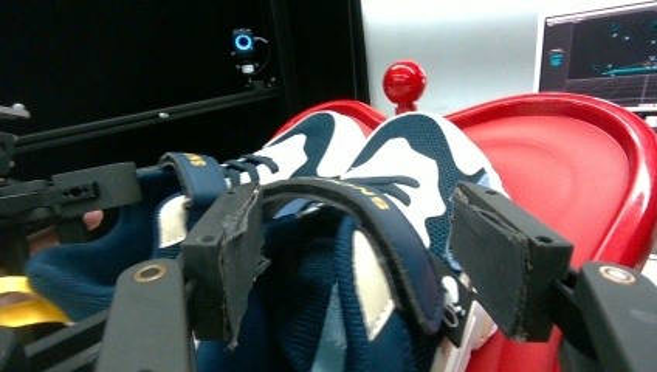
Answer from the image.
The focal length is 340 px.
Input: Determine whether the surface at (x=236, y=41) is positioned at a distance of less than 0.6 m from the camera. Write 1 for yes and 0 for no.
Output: 0
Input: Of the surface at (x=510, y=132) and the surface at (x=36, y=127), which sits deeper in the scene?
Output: the surface at (x=36, y=127)
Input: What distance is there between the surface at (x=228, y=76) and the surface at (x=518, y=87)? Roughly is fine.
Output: 1.1 m
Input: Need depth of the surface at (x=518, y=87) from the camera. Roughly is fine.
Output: 1.3 m
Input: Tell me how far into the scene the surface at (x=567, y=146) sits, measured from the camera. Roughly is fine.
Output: 0.2 m
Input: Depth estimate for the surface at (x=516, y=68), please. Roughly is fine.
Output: 1.3 m
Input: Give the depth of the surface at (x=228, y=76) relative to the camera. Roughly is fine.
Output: 1.2 m
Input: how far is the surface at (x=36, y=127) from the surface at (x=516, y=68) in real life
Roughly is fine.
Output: 1.6 m
